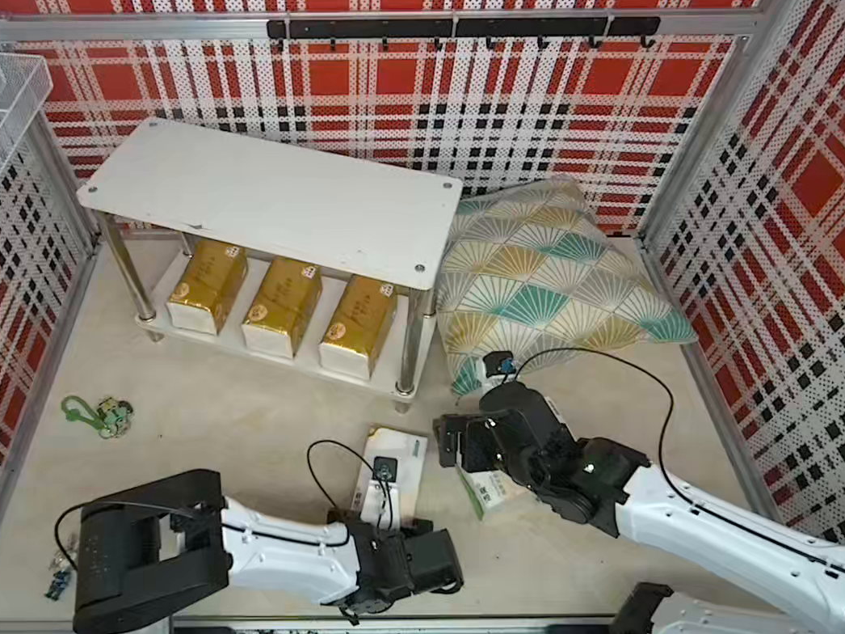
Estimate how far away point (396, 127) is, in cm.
110.1
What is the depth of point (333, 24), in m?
0.895
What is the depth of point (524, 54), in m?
0.983
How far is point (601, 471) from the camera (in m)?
0.576
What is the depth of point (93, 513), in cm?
47.7
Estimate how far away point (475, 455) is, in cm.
73.2
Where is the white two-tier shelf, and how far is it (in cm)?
(323, 265), 74.3 cm
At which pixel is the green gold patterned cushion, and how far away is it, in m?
(531, 270), 0.953 m
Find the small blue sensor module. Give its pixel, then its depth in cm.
(61, 561), 47.9 cm
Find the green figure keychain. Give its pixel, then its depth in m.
(111, 418), 0.954 m
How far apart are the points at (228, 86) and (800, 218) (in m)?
0.920
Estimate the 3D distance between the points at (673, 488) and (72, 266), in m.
1.144
